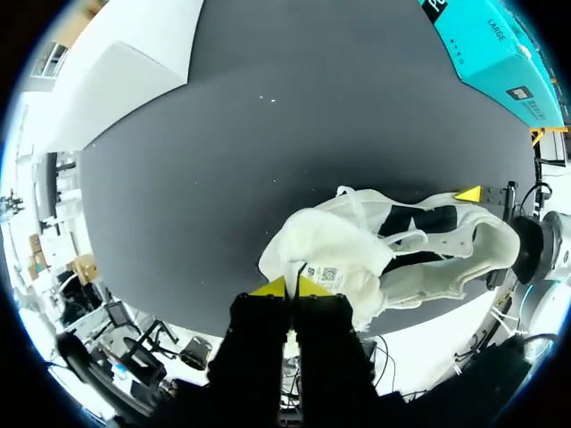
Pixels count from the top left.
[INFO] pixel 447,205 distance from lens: 17.9 centimeters.
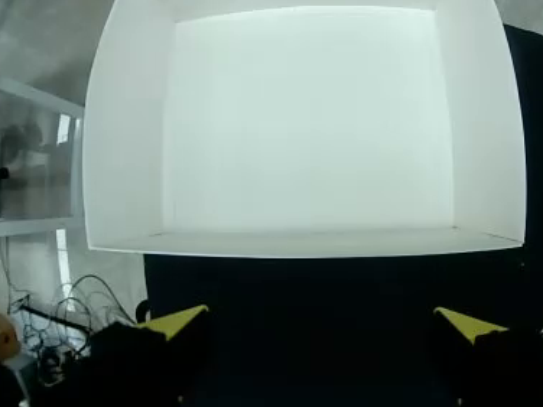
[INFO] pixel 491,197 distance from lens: 23.2 centimeters.
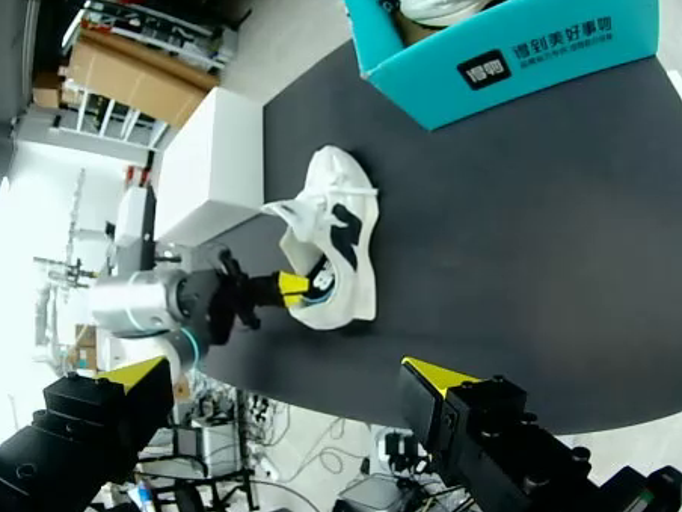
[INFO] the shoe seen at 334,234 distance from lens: 44.2 centimeters.
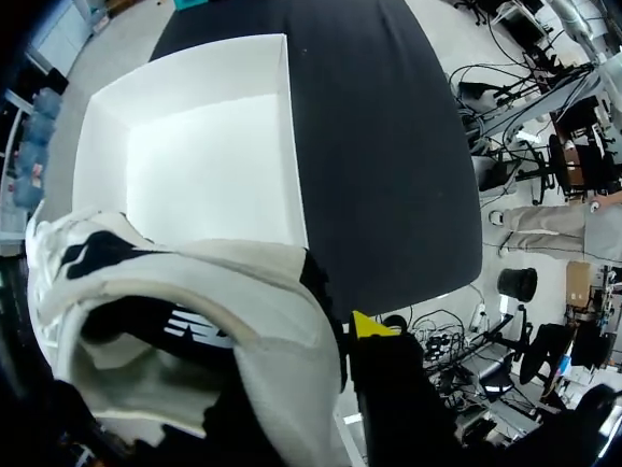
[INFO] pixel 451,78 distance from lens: 86.9 centimeters.
